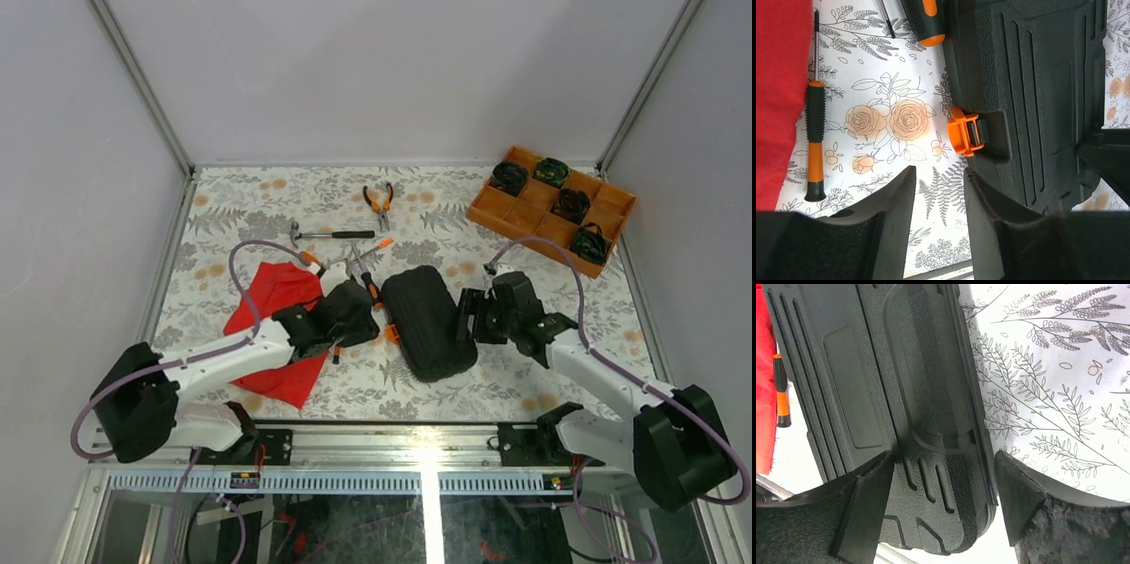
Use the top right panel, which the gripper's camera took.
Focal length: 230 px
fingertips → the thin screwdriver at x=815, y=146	3.9 inches
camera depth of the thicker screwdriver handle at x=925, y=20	6.7 inches
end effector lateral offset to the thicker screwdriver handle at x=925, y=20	left by 0.4 inches
